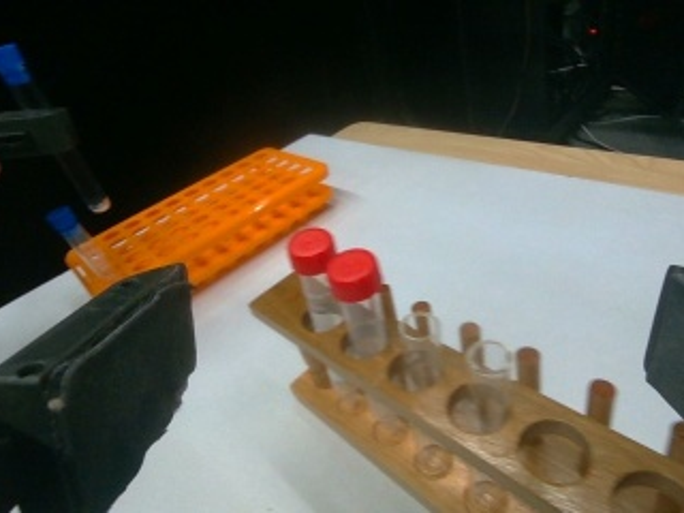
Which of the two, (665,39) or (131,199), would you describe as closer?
(131,199)

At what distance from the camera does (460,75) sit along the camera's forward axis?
59.03 inches

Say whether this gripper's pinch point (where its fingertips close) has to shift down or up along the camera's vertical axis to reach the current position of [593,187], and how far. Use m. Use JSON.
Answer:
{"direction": "up", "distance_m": 0.069}

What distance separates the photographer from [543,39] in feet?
4.605

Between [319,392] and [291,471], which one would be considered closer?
[291,471]

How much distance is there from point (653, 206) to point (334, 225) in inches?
11.03

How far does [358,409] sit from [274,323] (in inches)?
2.90

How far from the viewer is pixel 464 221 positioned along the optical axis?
413mm

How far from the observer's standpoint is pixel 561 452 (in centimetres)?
15.3

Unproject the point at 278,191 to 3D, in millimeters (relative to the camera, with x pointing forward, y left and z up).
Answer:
(457, 61, 64)

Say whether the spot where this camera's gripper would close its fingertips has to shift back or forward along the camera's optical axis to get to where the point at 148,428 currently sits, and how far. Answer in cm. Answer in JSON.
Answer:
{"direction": "back", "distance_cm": 3.6}

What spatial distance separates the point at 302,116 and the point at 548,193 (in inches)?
45.40

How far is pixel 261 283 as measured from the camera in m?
0.420

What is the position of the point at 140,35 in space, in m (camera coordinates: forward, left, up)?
(0.979, 0.415, 0.456)

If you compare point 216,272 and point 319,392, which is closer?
point 319,392

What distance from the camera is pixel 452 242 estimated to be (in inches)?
15.48

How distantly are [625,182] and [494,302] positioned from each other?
221mm

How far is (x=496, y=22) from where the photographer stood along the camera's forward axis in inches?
54.53

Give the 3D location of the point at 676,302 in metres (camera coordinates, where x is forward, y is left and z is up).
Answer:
(0.075, -0.057, -0.008)

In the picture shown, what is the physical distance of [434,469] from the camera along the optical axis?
0.223 meters

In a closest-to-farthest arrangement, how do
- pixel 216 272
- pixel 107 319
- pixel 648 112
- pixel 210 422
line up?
1. pixel 107 319
2. pixel 210 422
3. pixel 216 272
4. pixel 648 112

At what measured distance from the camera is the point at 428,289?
35.3 cm

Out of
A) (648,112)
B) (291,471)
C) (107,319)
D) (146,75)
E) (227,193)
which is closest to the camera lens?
(107,319)

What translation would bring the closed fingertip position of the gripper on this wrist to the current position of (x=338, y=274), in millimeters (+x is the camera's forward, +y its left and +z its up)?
(63, 17, 0)

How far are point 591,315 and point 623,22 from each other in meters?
1.944

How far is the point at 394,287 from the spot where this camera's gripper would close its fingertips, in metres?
0.256

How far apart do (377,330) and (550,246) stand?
0.223m
